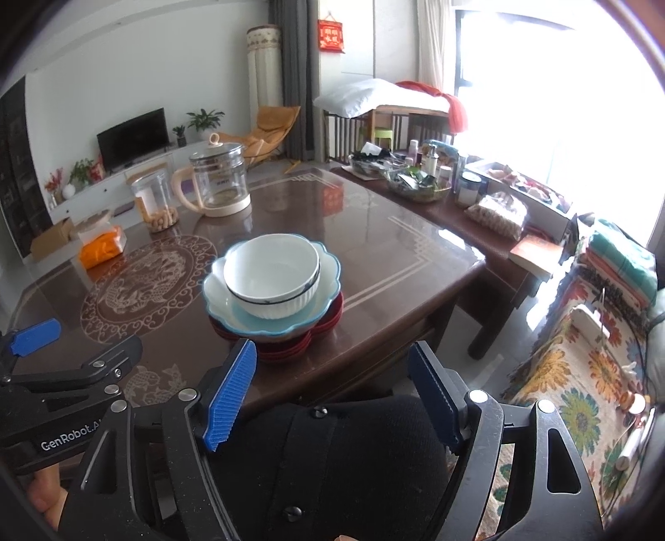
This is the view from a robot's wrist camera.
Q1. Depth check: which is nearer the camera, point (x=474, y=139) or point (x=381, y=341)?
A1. point (x=381, y=341)

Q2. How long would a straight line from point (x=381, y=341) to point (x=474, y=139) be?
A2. 333.5 cm

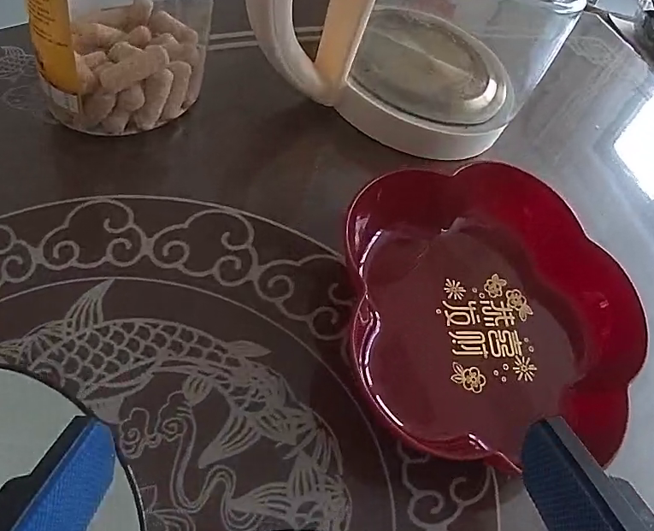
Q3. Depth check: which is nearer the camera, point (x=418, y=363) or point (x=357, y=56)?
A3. point (x=418, y=363)

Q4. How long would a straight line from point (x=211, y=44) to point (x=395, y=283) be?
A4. 22.3 cm

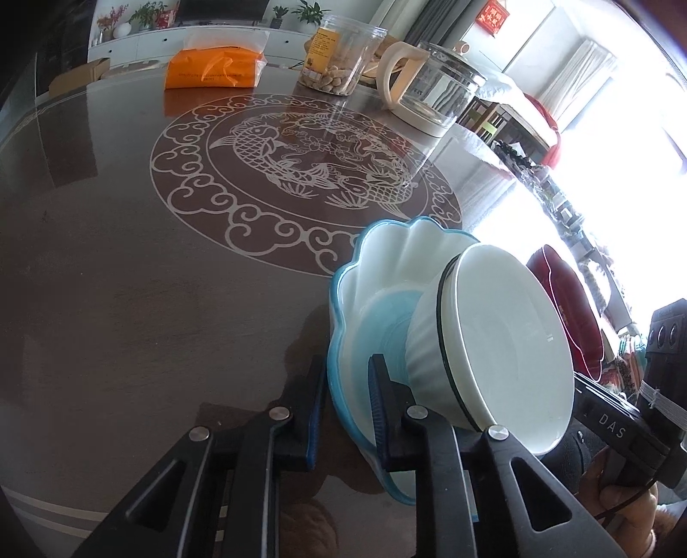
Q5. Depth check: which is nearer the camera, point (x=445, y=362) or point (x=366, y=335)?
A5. point (x=445, y=362)

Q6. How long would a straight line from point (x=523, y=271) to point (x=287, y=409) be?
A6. 15.0 cm

